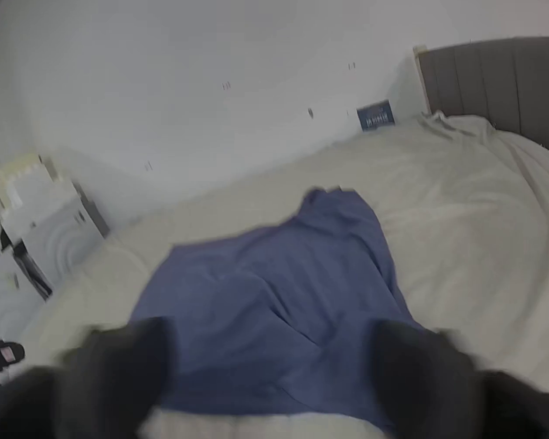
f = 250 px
1. Let me know the depth of the surface at [255, 210]. [cm] Number only.
78.9
2. How far into the scene is the surface at [415, 83], counting from the camera? [cm] Number only.
99.9
3. Estimate the distance between the camera and the surface at [261, 75]. [cm] Number only.
106.5
4. Is the surface at [206, 297] or is the surface at [205, 83] the farther one from the camera?
surface at [205, 83]
5. Quick one: depth of the surface at [395, 260]? [cm] Number only.
39.2
